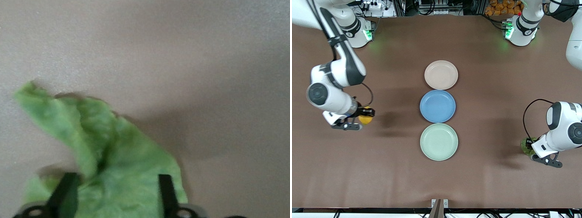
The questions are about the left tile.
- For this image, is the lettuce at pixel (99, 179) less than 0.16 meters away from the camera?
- no
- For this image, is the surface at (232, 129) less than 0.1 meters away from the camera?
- no
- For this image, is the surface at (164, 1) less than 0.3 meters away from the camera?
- yes
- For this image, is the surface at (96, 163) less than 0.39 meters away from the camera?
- yes
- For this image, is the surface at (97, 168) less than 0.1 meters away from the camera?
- no
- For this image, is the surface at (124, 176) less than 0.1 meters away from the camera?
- no
